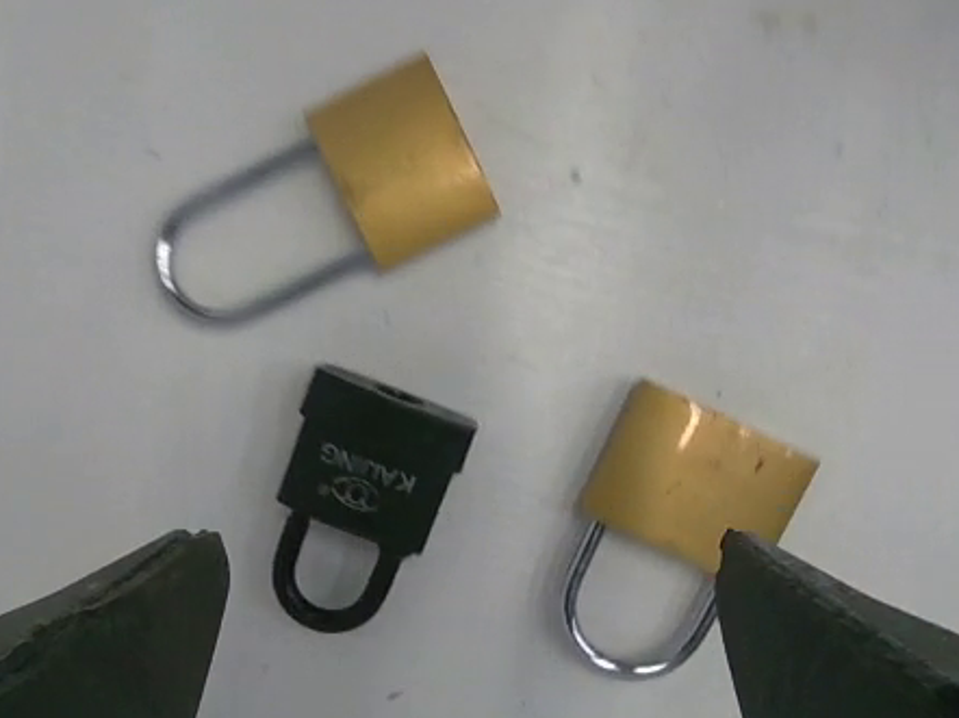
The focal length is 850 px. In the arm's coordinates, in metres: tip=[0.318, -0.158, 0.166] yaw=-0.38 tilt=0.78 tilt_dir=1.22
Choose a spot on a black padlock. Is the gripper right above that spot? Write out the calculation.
Black padlock: at (380, 452)
Where the gripper would land: (484, 462)
Error right in the picture ≈ -0.033 m
Error up in the picture ≈ 0.006 m
Picture right, in the arm's axes = (cos(yaw), sin(yaw)) = (cos(-0.38), sin(-0.38)) = (0.929, -0.371)
Picture up, in the arm's axes = (-sin(yaw), cos(yaw)) = (0.371, 0.929)
Move = error right · picture right + error up · picture up = -0.033 · (0.929, -0.371) + 0.006 · (0.371, 0.929) = (-0.028, 0.018) m
Target = tip + move = (0.318, -0.158) + (-0.028, 0.018) = (0.290, -0.140) m
Length of the move = √((-0.028)² + 0.018²) = 0.033 m
Lined up (within 0.02 m)? 0.033 ≥ 0.02, so no
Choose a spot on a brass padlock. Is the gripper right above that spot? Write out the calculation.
Brass padlock: at (389, 139)
Where the gripper would land: (484, 462)
Error right in the picture ≈ -0.031 m
Error up in the picture ≈ 0.107 m
Picture right, in the arm's axes = (cos(yaw), sin(yaw)) = (cos(-0.38), sin(-0.38)) = (0.929, -0.371)
Picture up, in the arm's axes = (-sin(yaw), cos(yaw)) = (0.371, 0.929)
Move = error right · picture right + error up · picture up = -0.031 · (0.929, -0.371) + 0.107 · (0.371, 0.929) = (0.011, 0.111) m
Target = tip + move = (0.318, -0.158) + (0.011, 0.111) = (0.329, -0.047) m
Length of the move = √(0.011² + 0.111²) = 0.112 m
Lined up (within 0.02 m)? 0.112 ≥ 0.02, so no
